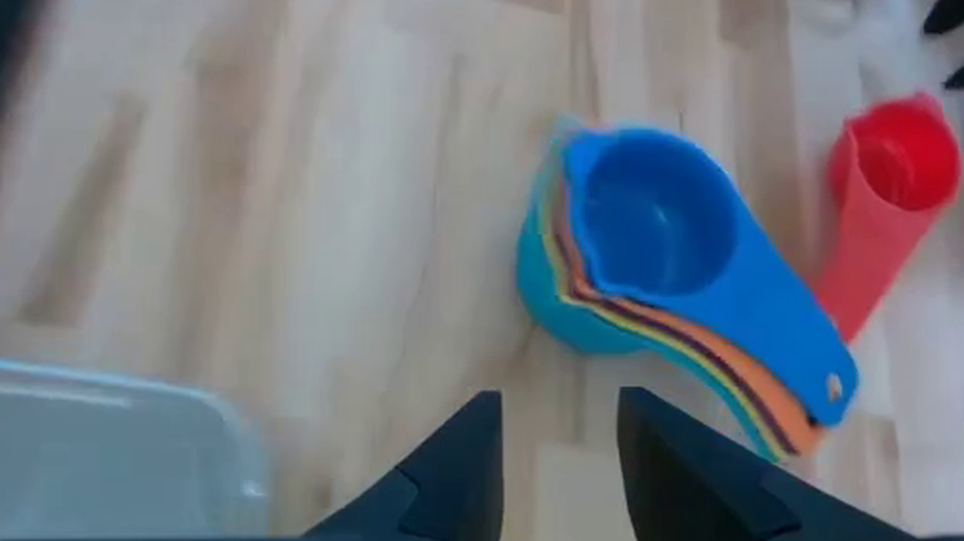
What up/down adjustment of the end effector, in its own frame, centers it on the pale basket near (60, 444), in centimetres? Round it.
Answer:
Down by 5 centimeters.
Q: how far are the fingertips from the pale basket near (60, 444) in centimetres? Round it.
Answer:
Approx. 18 centimeters.
